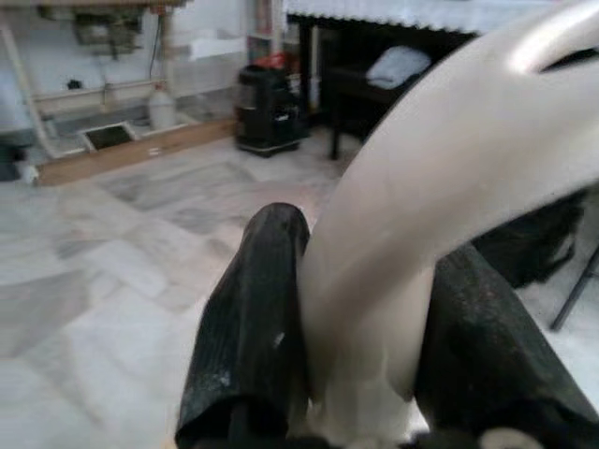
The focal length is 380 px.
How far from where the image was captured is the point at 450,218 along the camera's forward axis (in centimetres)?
7.8

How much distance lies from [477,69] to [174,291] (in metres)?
1.142

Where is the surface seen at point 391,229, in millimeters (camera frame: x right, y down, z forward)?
(21, 3, 83)

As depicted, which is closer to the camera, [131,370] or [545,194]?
[545,194]

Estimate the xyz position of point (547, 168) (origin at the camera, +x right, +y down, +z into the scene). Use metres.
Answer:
(0.046, -0.009, 0.069)

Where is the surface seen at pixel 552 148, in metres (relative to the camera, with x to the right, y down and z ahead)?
(0.046, -0.012, 0.066)

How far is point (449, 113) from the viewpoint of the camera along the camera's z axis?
78 mm

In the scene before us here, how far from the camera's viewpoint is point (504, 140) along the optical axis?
0.229ft

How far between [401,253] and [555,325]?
1176 mm

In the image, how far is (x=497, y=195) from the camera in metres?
0.074

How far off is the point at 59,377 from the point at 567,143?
1103 millimetres

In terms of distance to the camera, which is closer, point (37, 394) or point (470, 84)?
point (470, 84)

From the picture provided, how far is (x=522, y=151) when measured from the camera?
6.9 cm

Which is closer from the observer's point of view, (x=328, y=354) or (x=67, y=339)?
(x=328, y=354)

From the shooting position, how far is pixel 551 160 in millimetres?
67

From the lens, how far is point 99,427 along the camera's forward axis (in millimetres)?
812

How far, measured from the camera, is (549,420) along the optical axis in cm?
8.0

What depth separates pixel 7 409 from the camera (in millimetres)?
838

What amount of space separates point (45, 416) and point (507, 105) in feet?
3.522

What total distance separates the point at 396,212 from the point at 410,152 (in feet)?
0.044

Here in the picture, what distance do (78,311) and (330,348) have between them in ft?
3.862
